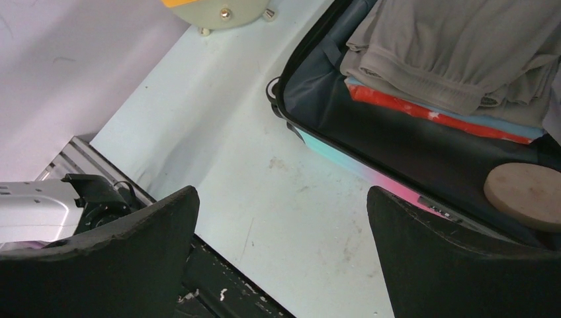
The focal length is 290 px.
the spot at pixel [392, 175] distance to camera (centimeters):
29.4
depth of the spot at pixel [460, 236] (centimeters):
8.2
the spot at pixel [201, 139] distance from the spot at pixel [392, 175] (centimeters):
35.4
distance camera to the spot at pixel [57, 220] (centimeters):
31.9
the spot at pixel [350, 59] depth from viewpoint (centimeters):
39.9
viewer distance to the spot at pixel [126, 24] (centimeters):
59.5
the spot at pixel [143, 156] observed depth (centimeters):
54.7
